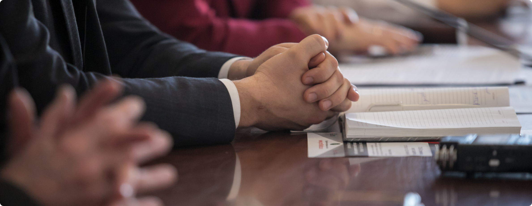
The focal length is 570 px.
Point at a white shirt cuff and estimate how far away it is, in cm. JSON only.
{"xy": [233, 99], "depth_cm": 67.5}
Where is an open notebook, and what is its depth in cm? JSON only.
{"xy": [429, 114], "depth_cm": 70.7}
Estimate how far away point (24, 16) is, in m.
0.59
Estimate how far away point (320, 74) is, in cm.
70.7
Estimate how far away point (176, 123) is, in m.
0.64
